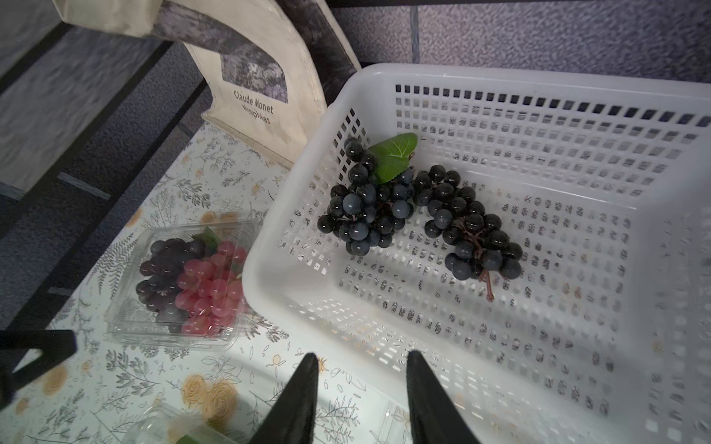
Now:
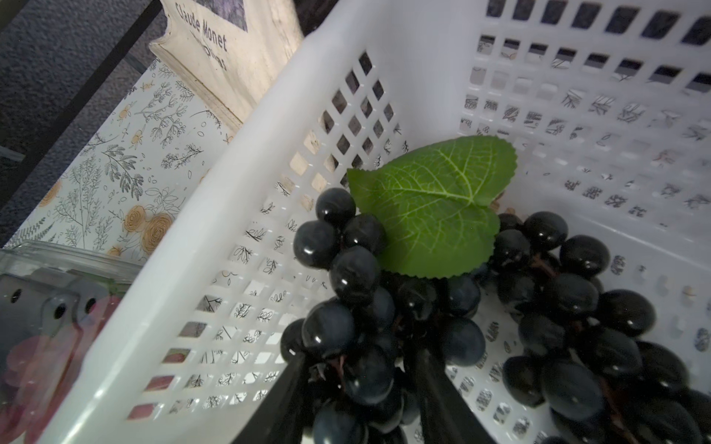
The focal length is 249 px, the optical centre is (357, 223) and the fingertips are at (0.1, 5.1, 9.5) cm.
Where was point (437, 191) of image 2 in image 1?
[389, 154]
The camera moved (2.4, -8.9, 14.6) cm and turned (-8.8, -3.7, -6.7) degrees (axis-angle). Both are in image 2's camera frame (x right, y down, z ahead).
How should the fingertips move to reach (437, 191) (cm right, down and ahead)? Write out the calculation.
Match in image 1: (389, 154)
Lens distortion: small, but non-square pixels can throw off triangulation
Depth by eye ≈ 10.7 cm
Right of the camera = (x - centre x) · depth / focal length = (437 - 357) · 10.7 / 249 = 3.4 cm
Down from the camera = (y - centre y) · depth / focal length = (191 - 223) · 10.7 / 249 = -1.4 cm
Offset = (right, down, depth) - fingertips = (3.4, -1.4, 10.7) - (0.1, 5.1, 9.5) = (3.3, -6.5, 1.2) cm
Would closing now pinch that exact spot? no
